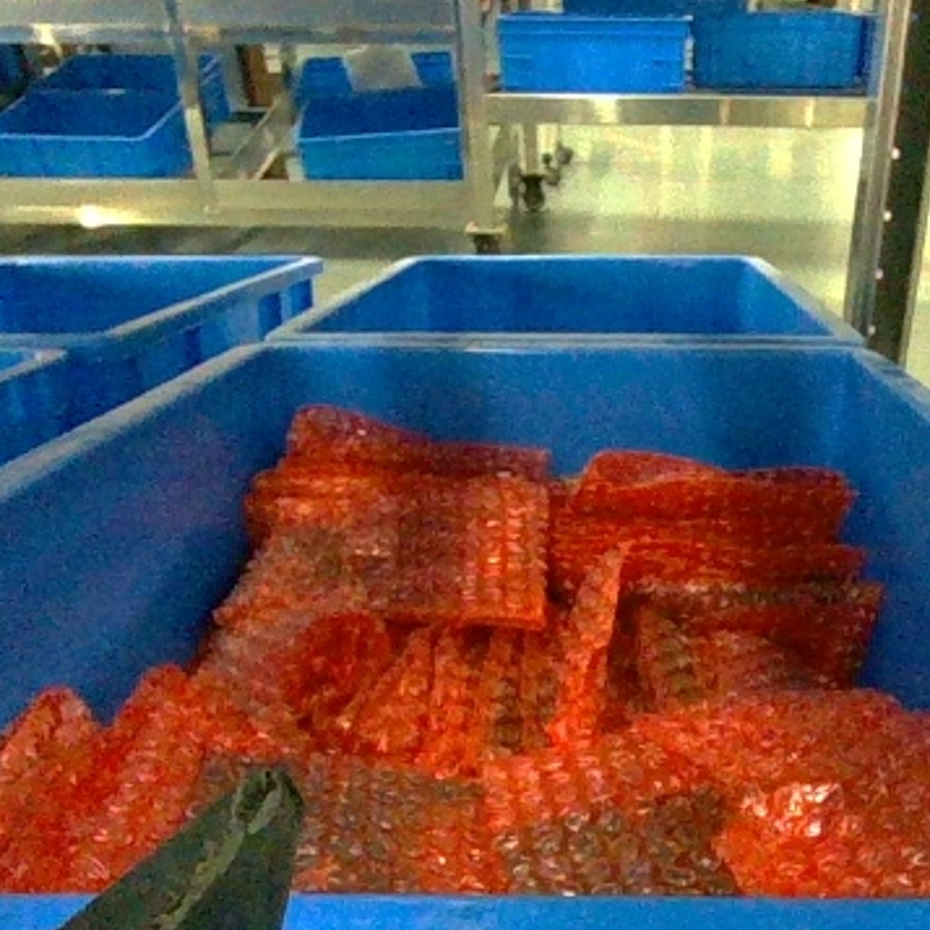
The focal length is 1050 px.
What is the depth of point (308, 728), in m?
0.35
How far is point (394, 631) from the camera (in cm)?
41.3
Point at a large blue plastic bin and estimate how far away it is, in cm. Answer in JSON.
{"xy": [441, 295], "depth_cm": 98.0}
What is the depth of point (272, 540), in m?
0.49
